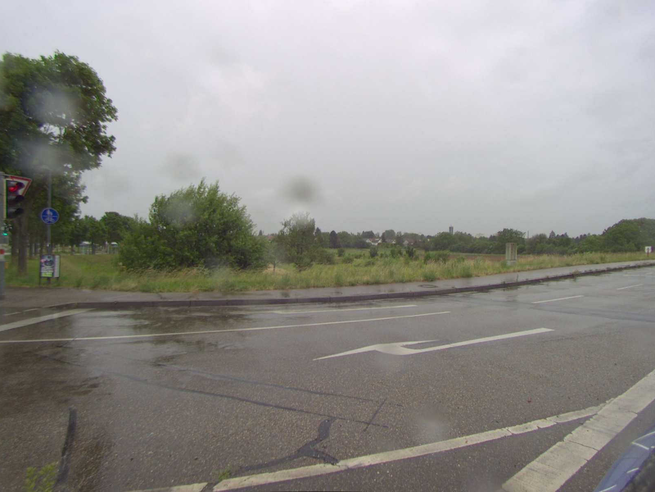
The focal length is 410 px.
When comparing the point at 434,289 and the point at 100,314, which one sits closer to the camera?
the point at 100,314

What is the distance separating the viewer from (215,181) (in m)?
25.6

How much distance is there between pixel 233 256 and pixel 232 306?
10348mm

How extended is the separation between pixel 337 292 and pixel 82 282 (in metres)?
10.8

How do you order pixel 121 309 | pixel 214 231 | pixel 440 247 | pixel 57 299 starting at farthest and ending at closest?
1. pixel 440 247
2. pixel 214 231
3. pixel 57 299
4. pixel 121 309

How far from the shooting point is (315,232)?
51.5 meters

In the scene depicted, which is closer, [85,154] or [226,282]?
[226,282]

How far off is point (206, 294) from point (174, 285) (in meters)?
2.32

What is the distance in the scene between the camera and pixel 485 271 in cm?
1941

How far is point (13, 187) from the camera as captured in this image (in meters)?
12.2

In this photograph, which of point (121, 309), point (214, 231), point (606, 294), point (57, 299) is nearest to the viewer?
point (121, 309)

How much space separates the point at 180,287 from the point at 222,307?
3491 mm

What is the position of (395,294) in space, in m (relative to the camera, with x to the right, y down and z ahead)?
(2.17, 1.51, 13.05)

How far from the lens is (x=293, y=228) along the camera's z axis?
4815cm

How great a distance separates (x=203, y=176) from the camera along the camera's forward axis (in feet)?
76.8

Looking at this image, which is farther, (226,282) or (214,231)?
(214,231)

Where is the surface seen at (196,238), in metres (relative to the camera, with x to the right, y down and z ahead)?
(-6.84, -0.40, 21.02)

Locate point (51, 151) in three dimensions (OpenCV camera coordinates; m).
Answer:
(-11.61, -3.80, 16.79)

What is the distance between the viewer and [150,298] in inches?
446

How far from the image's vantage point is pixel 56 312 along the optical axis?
32.2 ft

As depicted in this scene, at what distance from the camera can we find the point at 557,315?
8.98 m

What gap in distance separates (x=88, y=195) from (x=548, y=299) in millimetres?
21525

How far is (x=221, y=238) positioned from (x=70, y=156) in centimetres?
898
